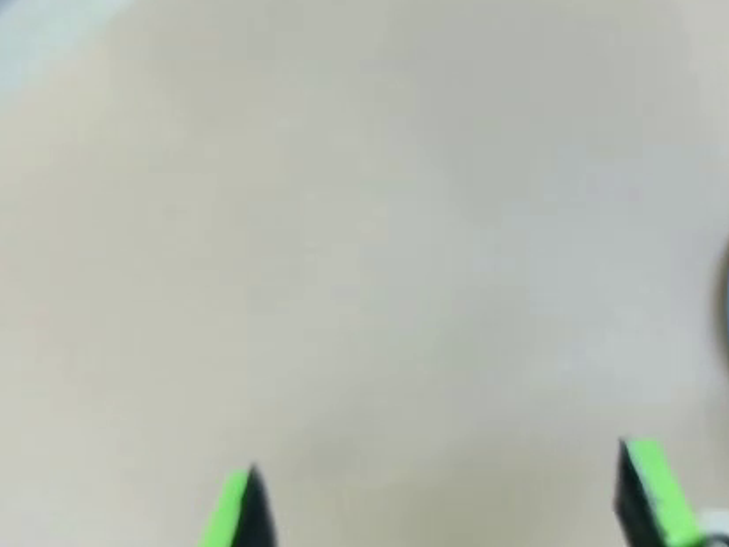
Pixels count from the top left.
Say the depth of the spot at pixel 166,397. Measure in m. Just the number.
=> 0.293
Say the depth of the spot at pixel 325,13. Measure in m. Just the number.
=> 0.311
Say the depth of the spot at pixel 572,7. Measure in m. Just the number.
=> 0.306
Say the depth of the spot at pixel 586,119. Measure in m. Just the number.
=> 0.300
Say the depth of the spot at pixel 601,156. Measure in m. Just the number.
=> 0.298
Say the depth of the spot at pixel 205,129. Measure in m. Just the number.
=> 0.307
